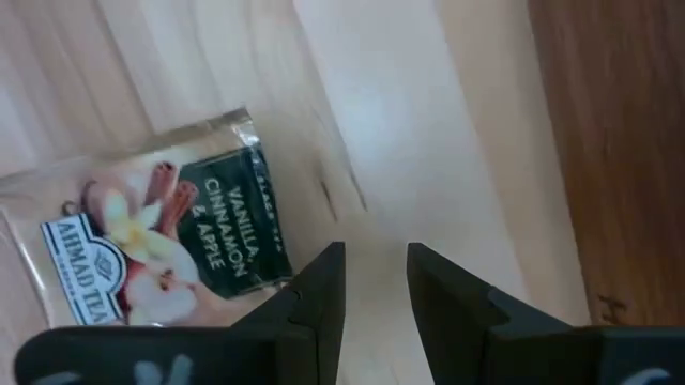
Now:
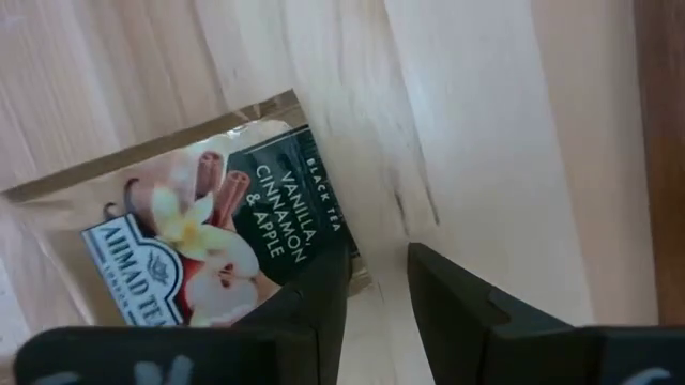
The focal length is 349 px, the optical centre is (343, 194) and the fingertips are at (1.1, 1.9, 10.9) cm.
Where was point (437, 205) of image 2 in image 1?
[363, 192]
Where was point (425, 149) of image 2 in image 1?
[350, 146]
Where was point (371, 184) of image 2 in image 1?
[296, 173]
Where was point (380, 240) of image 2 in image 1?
[307, 226]
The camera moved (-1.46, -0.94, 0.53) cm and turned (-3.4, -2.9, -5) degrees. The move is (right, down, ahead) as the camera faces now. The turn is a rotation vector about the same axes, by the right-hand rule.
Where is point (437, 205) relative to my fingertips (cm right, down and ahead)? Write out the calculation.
In image 1: (363, 192)
Lens distortion: small
With the camera's turn undone = (363, 192) rotated by (3.4, 2.9, 5) degrees = (382, 174)
Disparity in x = 382 − 437 = -55 px
Pixels from centre = 382 − 343 = 39 px
Depth = (focal length × move right − pixels from centre × move ahead) ÷ disparity = (349 × (-1.46) − 39 × 0.53) ÷ (-55) = (-509.54 − 20.67) ÷ (-55) = -530.21 ÷ (-55) = 9.6 cm
Right of the camera = (x − centre x) × depth ÷ focal length = (437 − 343) × 9.6 ÷ 349 = 2.6 cm
Down from the camera = (y − centre y) × depth ÷ focal length = (205 − 194) × 9.6 ÷ 349 = 0.3 cm
Offset = (right, down, depth) − fingertips = (2.6, 0.3, 9.6) − (1.1, 1.9, 10.9) = (1.5, -1.6, -1.3) cm
Would closing now pinch that exact spot? no
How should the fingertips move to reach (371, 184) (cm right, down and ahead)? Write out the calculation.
In image 1: (296, 173)
Lens distortion: small
With the camera's turn undone = (296, 173) rotated by (3.4, 2.9, 5) degrees = (317, 149)
Disparity in x = 317 − 371 = -54 px
Pixels from centre = 317 − 343 = -26 px
Depth = (focal length × move right − pixels from centre × move ahead) ÷ disparity = (349 × (-1.46) − (-26) × 0.53) ÷ (-54) = (-509.54 − (-13.78)) ÷ (-54) = -495.76 ÷ (-54) = 9.2 cm
Right of the camera = (x − centre x) × depth ÷ focal length = (371 − 343) × 9.2 ÷ 349 = 0.7 cm
Down from the camera = (y − centre y) × depth ÷ focal length = (184 − 194) × 9.2 ÷ 349 = -0.3 cm
Offset = (right, down, depth) − fingertips = (0.7, -0.3, 9.2) − (1.1, 1.9, 10.9) = (-0.4, -2.2, -1.7) cm
Would closing now pinch that exact spot? no
